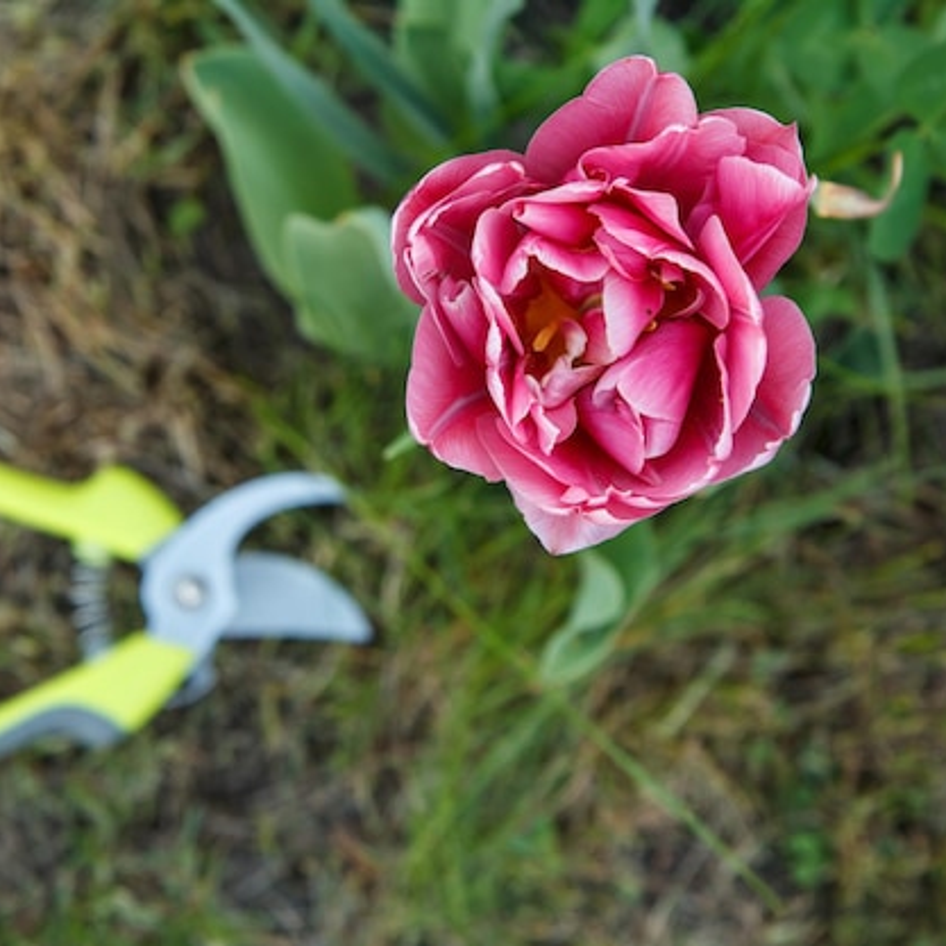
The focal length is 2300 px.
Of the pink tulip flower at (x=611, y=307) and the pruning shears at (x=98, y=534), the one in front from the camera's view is the pink tulip flower.
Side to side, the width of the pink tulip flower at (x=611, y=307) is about 9.1 centimeters.
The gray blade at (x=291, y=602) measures 2.4 centimeters across.
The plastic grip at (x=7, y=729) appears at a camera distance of 71.6 centimeters.
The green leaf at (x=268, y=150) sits 65.1 centimeters from the camera.
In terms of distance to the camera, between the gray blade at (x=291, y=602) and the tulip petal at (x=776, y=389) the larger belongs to the gray blade.
